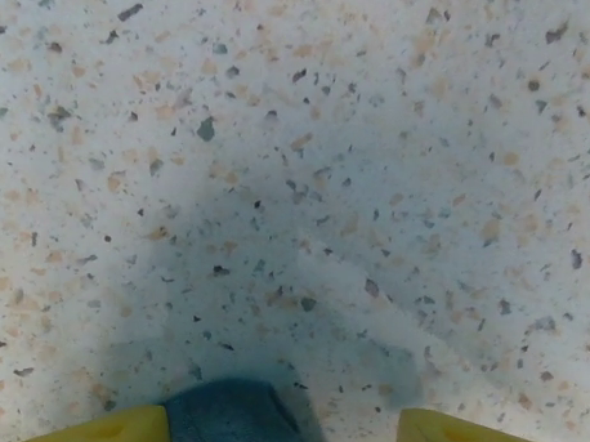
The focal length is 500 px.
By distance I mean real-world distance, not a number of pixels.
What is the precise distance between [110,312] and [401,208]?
0.197ft

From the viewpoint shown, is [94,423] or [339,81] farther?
[339,81]

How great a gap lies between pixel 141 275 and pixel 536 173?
0.082 m

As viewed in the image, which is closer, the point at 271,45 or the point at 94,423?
the point at 94,423

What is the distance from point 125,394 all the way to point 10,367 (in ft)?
0.071

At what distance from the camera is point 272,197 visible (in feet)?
0.320

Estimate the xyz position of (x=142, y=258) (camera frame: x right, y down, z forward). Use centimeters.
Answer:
(-2.9, 0.7, 9.4)

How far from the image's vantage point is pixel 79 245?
0.092 meters

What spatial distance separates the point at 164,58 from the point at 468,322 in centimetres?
7.9

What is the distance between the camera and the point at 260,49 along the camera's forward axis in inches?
3.89

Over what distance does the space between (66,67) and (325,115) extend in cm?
5.0

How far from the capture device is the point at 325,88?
3.94 inches

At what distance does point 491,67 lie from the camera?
105 millimetres

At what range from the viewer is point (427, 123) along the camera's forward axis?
4.04 inches

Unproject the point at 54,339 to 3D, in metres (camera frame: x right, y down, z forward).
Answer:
(-0.045, 0.022, 0.091)

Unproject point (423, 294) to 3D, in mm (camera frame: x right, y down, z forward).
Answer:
(26, 15, 101)

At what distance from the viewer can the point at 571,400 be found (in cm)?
10.4

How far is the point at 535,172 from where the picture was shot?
10.5 centimetres

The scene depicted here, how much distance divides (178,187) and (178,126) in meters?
0.012

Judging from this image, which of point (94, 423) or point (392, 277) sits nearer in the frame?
point (94, 423)

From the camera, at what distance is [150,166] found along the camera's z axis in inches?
3.73
